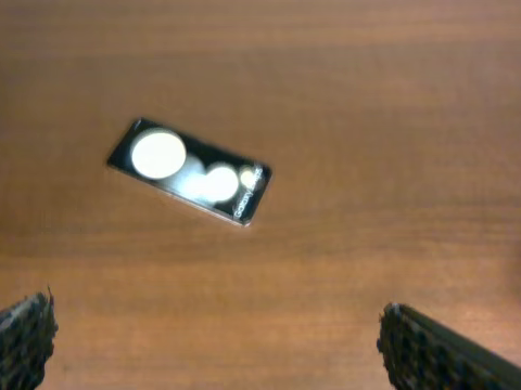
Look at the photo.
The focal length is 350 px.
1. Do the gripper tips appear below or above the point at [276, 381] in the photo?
Above.
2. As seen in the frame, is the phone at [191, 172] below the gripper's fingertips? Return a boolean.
False.
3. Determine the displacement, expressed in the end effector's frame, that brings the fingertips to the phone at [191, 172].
Left 3.4 cm, then down 6.7 cm, then forward 26.7 cm.
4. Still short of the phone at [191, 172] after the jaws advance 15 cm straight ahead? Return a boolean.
True
